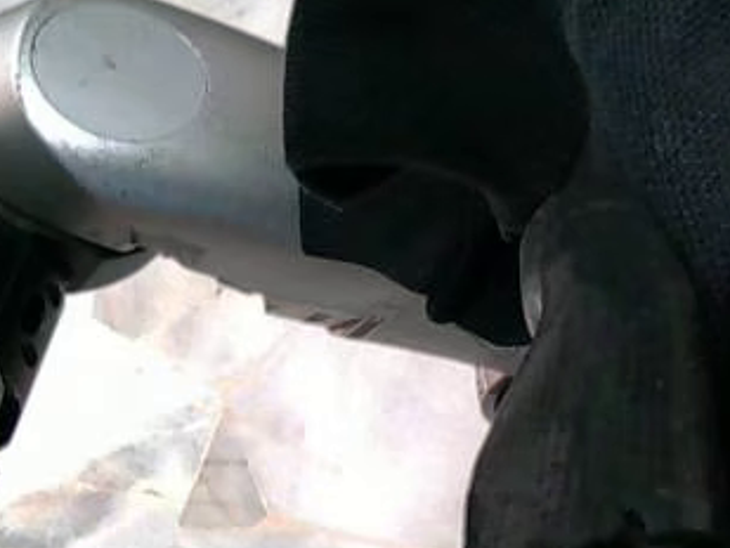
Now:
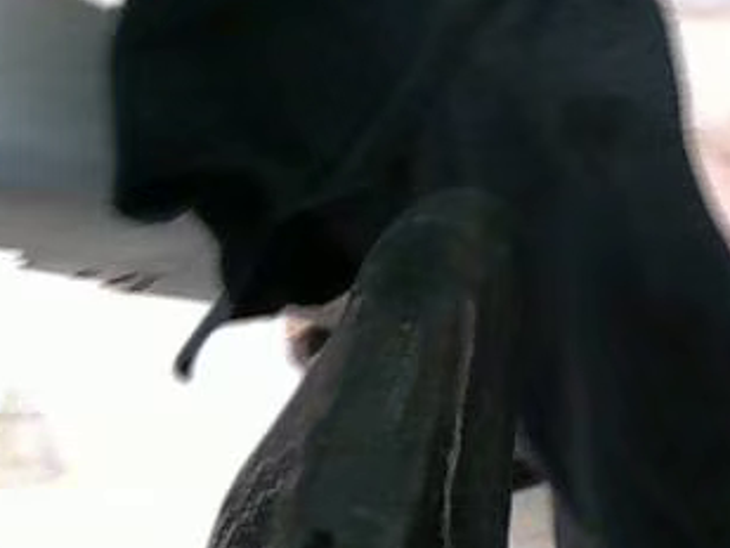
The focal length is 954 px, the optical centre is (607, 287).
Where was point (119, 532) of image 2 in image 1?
out of view
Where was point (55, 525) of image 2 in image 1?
out of view
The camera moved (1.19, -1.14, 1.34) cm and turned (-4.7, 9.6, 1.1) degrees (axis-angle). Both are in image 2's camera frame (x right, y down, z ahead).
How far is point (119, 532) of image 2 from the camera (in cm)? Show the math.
Same point in image 1: out of view, so can't triangulate
Depth by eye ≈ 88.4 cm
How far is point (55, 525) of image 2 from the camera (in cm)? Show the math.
Same point in image 1: out of view, so can't triangulate
Depth by eye ≈ 89.4 cm
